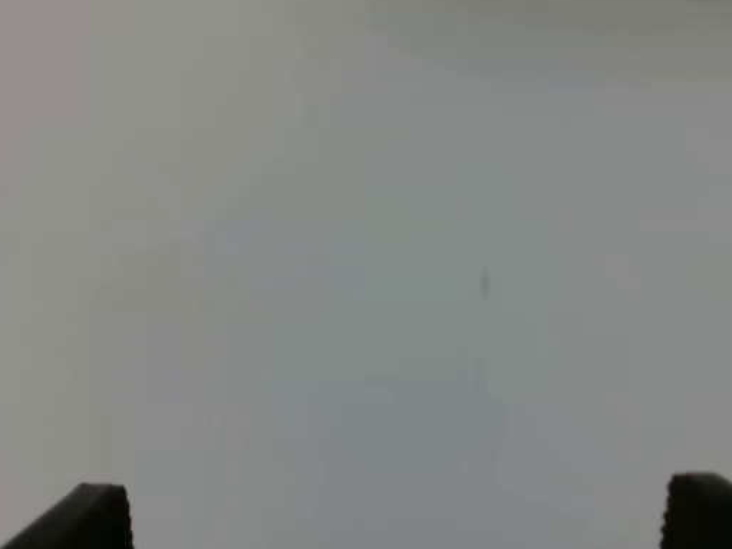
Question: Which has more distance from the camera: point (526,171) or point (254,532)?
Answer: Point (526,171) is deeper.

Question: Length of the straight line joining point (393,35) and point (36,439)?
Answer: Roughly 289 mm.

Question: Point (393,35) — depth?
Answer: It's about 503 mm away.

